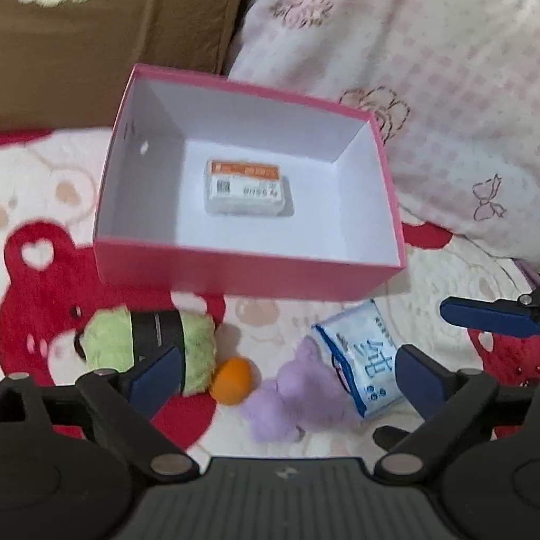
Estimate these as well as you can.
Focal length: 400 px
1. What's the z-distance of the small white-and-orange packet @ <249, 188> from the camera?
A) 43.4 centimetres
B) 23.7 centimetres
A
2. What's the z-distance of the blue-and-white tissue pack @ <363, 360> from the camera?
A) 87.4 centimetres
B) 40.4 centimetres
B
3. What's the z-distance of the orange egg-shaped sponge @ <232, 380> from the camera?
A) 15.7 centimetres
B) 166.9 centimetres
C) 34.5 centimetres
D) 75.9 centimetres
C
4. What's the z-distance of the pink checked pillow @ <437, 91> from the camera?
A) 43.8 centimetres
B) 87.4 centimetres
A
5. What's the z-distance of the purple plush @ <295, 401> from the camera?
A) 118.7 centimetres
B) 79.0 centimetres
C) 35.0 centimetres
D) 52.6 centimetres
C
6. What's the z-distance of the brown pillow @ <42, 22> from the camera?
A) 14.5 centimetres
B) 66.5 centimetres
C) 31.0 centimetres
C
